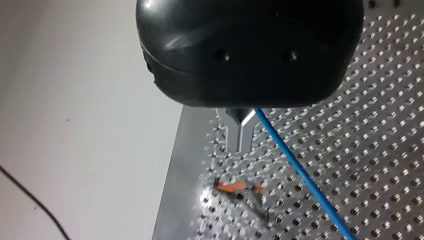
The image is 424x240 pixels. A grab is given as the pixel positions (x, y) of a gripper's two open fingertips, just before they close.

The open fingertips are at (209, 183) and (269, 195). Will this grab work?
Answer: Yes

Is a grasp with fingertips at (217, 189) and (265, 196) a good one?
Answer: No

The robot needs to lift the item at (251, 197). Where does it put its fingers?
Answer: [[232, 216], [249, 169]]

